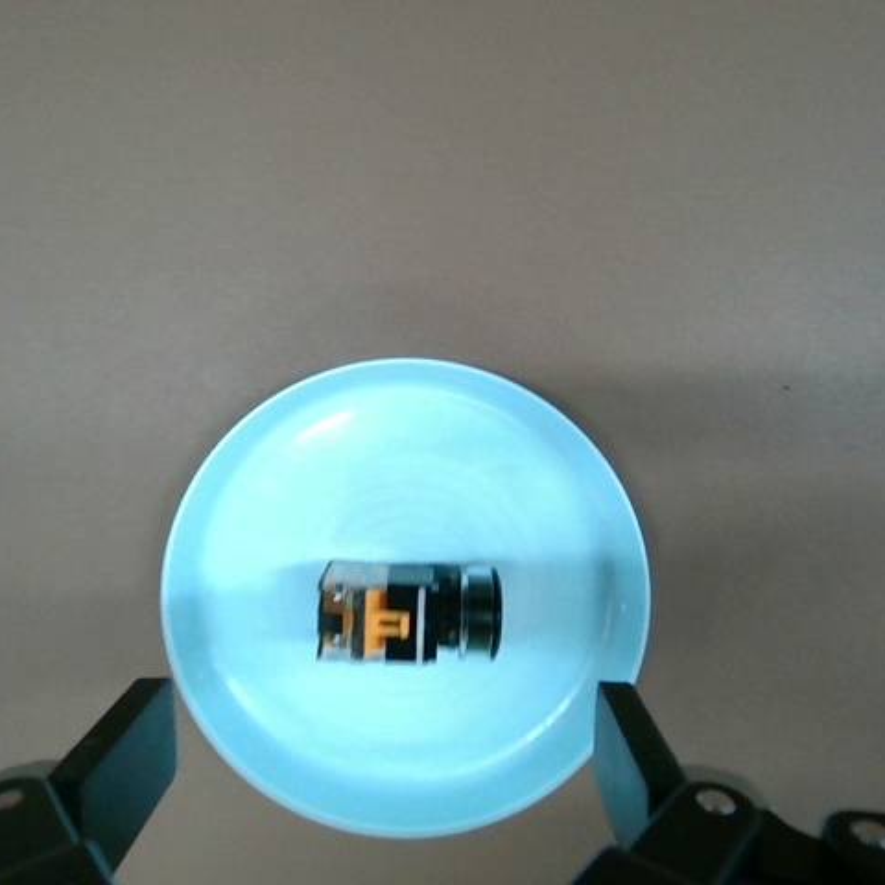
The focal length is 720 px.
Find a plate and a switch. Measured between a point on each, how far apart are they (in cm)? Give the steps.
Plate: at (406, 463), depth ≈ 28.0 cm
Switch: at (406, 618), depth ≈ 25.3 cm
Difference across the image ≈ 5.4 cm
Depth difference = 28.0 - 25.3 = 2.7 cm
Total distance = sqrt(difference across the image^2 + depth difference^2) = sqrt(5.4^2 + 2.7^2) = 6.0 cm
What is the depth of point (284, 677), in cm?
28.8
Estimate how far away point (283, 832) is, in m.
0.298
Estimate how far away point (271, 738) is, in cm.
28.7
